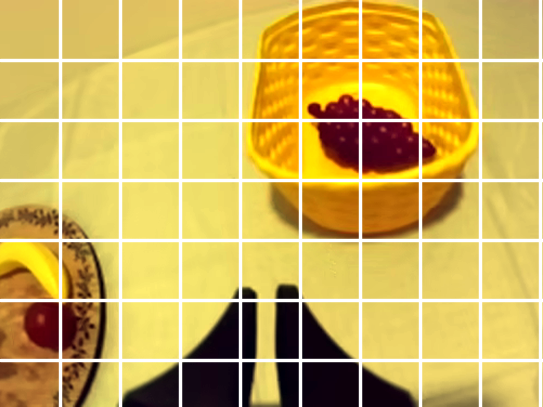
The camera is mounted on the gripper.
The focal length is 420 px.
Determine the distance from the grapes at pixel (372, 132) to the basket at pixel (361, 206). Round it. 10 cm.
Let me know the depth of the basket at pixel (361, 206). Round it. 31 cm.
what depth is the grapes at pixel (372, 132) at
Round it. 37 cm.
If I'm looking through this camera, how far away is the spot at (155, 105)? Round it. 51 cm.
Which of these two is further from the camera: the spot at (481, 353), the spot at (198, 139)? The spot at (198, 139).
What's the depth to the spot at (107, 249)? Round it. 41 cm.
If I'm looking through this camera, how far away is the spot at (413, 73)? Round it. 41 cm.
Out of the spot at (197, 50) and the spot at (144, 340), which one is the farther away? The spot at (197, 50).
